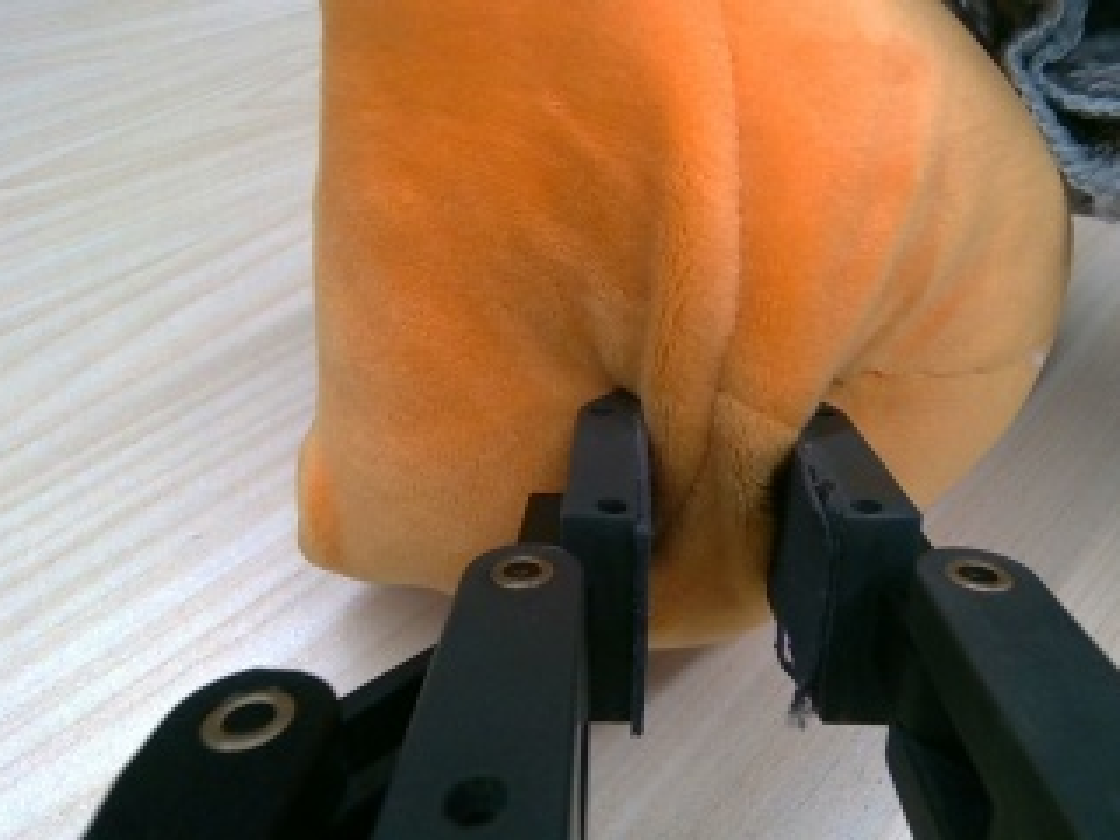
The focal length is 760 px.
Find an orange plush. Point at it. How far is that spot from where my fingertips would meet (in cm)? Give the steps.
Where the fingertips would meet: at (705, 470), depth ≈ 11.4 cm
Orange plush: at (705, 204), depth ≈ 8.3 cm
Ahead = object depth - fingertip depth = 8.3 - 11.4 = -3.1 cm
Right of the fingertips ≈ -0.3 cm
Down from the fingertips ≈ -3.1 cm
Total distance = sqrt(ahead^2 + right^2 + down^2) = sqrt((-3.1)^2 + (-0.3)^2 + (-3.1)^2) = 4.4 cm
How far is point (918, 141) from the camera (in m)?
0.104
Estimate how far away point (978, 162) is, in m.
0.102
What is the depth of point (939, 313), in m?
0.100
